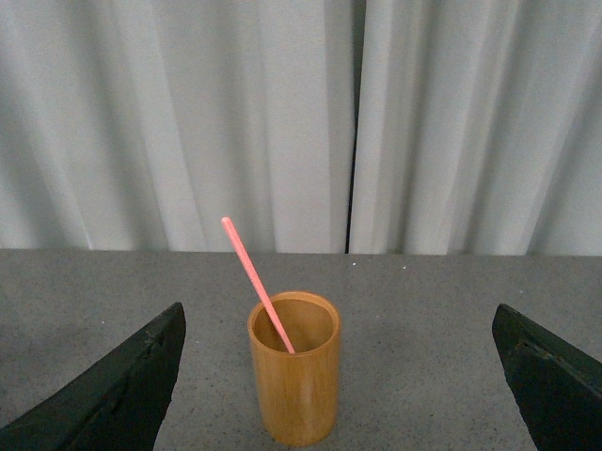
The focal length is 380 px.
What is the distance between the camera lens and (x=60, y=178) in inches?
24.01

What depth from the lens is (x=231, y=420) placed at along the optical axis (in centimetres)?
37.7

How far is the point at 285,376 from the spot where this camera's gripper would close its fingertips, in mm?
224

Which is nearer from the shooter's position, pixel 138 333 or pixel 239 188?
pixel 138 333

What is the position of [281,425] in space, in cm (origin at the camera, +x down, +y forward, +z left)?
(17.8, 33.9, 1.8)

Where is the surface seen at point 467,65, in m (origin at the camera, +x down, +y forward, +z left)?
(-0.213, 0.478, -0.214)

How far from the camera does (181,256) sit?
2.089 ft

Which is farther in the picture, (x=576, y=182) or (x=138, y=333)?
(x=576, y=182)

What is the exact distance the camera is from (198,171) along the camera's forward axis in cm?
57.3

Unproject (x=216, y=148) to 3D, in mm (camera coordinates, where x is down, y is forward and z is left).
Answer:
(-123, 564, 128)

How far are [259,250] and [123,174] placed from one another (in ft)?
0.867

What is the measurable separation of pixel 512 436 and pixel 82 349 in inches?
19.36

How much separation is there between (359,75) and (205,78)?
21.4 cm

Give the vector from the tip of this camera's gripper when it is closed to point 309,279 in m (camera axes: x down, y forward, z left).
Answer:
(0.053, 0.478, -0.005)

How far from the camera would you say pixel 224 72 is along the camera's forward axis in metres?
0.522

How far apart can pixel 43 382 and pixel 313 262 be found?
0.389m

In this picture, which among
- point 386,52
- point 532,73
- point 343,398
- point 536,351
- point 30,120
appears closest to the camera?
point 536,351

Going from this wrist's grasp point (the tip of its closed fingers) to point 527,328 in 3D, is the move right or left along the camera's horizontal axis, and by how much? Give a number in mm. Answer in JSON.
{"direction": "right", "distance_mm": 45}

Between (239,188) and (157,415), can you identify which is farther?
(239,188)

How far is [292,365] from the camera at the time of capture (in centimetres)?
29.4

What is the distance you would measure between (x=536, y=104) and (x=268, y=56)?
0.373m

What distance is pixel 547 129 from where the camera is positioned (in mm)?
516

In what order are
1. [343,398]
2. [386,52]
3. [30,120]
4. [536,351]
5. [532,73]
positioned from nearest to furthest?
[536,351] → [343,398] → [386,52] → [532,73] → [30,120]

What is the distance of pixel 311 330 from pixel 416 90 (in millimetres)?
372

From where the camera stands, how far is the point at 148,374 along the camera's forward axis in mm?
80

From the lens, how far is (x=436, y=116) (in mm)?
531

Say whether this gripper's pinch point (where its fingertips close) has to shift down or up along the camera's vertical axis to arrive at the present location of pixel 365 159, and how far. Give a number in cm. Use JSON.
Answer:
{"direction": "up", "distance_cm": 12.8}
